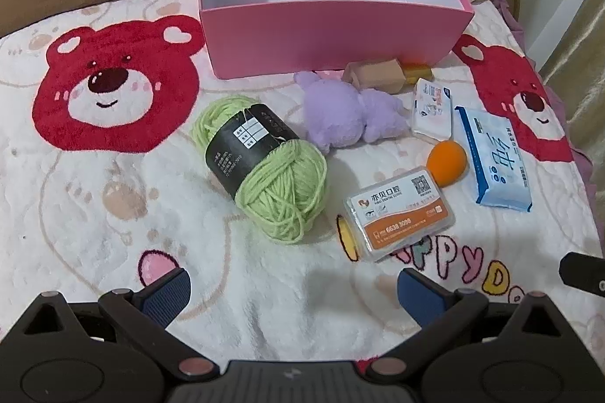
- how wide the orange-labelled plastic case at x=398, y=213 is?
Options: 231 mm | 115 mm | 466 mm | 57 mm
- 57 mm
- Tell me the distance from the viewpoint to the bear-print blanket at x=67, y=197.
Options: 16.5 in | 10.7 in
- 10.7 in
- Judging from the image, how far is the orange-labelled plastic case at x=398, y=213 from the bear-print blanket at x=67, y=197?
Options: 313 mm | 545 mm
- 313 mm
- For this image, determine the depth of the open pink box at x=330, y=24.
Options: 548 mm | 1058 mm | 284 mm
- 284 mm
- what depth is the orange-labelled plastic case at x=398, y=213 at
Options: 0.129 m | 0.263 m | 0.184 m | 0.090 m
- 0.263 m
